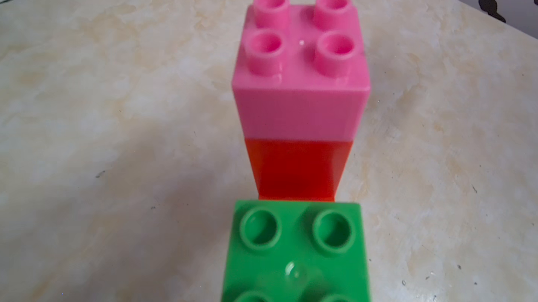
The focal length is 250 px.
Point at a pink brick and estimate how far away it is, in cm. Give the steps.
Location: (302, 86)
Edges: (236, 64), (367, 67)
Size in the image = √((367 - 236)² + (67 - 64)²) = 131 px
Actual size ≈ 3.1 cm
Depth = focal length × actual size / size in the image = 250 × 3.1 / 131 = 5.9 cm
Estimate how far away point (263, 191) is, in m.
0.099
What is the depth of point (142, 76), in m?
0.283
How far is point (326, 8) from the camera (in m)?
0.064
